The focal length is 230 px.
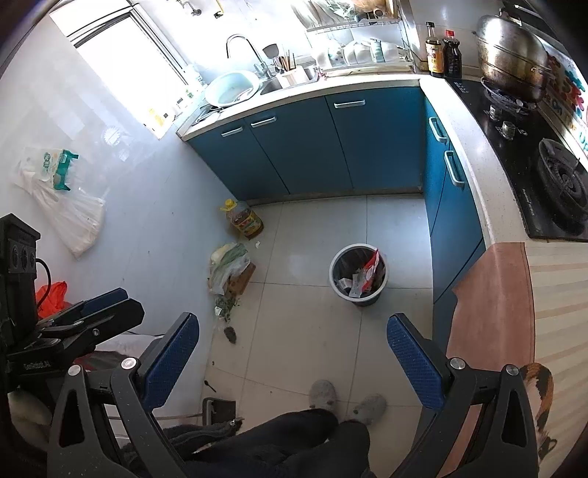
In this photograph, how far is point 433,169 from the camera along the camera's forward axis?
773 millimetres

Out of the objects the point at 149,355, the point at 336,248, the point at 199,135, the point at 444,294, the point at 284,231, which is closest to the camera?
the point at 149,355

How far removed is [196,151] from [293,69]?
697 mm

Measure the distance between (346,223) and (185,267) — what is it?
944 millimetres

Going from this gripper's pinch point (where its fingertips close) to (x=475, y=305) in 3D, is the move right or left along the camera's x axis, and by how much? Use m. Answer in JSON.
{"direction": "right", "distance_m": 0.356}

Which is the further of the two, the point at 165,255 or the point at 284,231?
the point at 284,231

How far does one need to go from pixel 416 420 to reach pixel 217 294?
4.234 ft

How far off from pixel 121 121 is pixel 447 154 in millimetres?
1258

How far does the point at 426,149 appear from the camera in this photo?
0.842 m

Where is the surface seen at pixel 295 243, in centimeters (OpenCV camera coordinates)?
(1.3, -2.2, 138.3)

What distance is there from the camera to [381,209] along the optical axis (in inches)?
49.78

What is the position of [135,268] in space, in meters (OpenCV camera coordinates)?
(-0.698, 0.092, 0.824)

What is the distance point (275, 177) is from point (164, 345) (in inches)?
50.56

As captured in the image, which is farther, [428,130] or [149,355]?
[428,130]

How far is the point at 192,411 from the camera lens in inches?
40.62

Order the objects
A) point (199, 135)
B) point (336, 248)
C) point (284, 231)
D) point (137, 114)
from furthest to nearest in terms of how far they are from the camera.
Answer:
point (284, 231)
point (336, 248)
point (199, 135)
point (137, 114)

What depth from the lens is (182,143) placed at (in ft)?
3.462

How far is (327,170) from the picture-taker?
1.158m

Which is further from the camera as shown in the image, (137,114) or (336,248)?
(336,248)

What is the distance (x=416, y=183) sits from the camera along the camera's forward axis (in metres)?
1.107

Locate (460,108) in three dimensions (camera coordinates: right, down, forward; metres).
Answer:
(0.495, -0.412, 0.437)

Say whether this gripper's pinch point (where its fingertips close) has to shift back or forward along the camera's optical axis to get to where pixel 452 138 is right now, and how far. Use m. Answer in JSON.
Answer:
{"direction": "forward", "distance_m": 0.301}

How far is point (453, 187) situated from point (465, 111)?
0.798 ft

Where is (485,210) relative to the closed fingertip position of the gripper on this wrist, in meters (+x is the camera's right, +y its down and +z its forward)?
(0.363, -0.106, 0.182)

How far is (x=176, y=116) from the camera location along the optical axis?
100.3 centimetres

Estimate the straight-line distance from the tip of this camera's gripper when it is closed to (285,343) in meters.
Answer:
1.102

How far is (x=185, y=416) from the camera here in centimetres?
96.2
